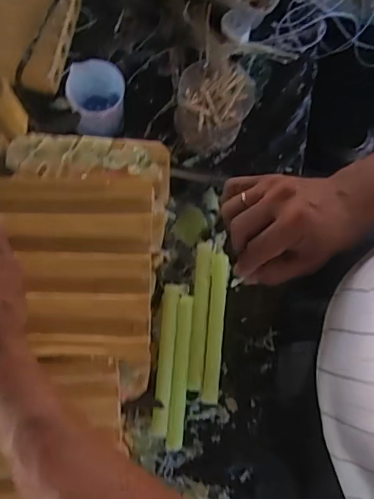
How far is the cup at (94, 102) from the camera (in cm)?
65.2
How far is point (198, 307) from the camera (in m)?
0.625
